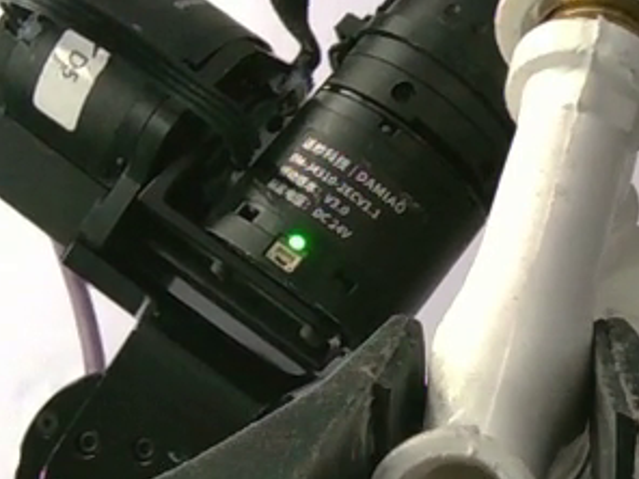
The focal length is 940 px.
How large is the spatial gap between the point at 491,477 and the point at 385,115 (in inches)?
5.37

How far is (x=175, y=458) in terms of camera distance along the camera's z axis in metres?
0.228

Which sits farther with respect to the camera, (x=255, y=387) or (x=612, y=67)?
(x=255, y=387)

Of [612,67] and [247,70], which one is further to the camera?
[247,70]

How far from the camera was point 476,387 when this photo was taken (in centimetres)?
11.2

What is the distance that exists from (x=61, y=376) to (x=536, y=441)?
62.0 centimetres

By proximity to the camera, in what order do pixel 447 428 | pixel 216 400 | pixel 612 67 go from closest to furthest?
pixel 447 428, pixel 612 67, pixel 216 400

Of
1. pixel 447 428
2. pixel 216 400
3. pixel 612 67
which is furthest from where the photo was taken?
pixel 216 400

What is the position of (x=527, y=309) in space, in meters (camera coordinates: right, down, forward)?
(0.026, 0.009, 0.116)

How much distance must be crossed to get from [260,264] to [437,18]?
7.4 cm

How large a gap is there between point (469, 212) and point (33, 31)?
0.113 m

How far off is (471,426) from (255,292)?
0.122 m

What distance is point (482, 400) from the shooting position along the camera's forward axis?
0.363ft

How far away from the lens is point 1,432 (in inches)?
27.49

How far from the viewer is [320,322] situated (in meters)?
0.220

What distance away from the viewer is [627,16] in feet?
0.463

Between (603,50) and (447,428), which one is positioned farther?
(603,50)

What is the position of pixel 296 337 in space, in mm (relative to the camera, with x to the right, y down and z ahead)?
(-4, 22, 222)

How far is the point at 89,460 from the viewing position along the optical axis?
0.233 metres

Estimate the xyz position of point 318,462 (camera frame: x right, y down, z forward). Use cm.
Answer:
(0.0, 2.1, 9.2)

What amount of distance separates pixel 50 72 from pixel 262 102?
0.163 feet

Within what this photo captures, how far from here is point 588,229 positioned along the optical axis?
0.404 feet

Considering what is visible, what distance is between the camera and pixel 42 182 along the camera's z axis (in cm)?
25.7
